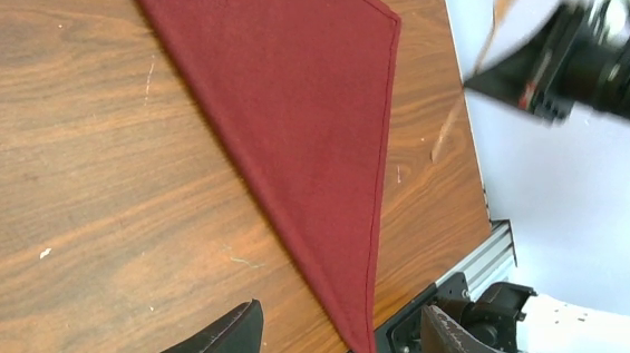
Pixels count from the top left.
Ignoring sideways offset, the dark red cloth napkin at 283,51 is ahead of the fingertips along the tool axis by 0.379 meters.
